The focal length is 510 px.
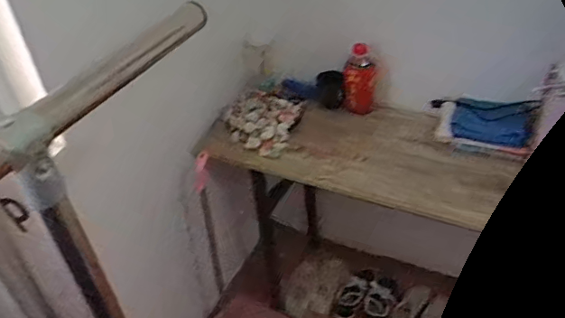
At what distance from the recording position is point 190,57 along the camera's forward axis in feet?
4.542

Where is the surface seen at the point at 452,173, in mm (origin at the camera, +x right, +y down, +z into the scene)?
(415, 36, 1252)

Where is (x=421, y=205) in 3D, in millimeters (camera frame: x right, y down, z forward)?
(329, 110, 1220)

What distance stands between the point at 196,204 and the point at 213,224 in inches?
3.67

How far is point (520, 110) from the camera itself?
50.29 inches

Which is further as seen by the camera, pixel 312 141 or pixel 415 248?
pixel 415 248

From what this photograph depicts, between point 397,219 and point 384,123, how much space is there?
1.407 feet

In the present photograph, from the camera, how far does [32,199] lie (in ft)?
1.347

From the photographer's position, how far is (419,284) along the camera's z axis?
1.728 metres

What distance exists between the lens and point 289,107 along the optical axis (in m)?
1.448

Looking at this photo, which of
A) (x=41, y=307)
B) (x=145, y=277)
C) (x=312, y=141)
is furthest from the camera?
(x=145, y=277)

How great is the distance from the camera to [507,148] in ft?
4.107

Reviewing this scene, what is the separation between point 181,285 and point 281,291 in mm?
326

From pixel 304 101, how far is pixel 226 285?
0.677 metres

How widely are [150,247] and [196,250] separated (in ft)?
0.479

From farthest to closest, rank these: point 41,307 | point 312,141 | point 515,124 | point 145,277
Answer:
point 145,277 > point 312,141 > point 515,124 > point 41,307

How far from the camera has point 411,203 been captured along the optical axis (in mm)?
1223

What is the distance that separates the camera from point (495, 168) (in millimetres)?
1233

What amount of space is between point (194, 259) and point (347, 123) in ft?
2.226

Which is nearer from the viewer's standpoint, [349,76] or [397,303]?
[349,76]

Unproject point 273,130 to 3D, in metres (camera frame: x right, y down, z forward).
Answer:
(-0.026, -0.077, 1.390)

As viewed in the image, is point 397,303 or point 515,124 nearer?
point 515,124

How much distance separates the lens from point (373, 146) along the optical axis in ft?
4.406
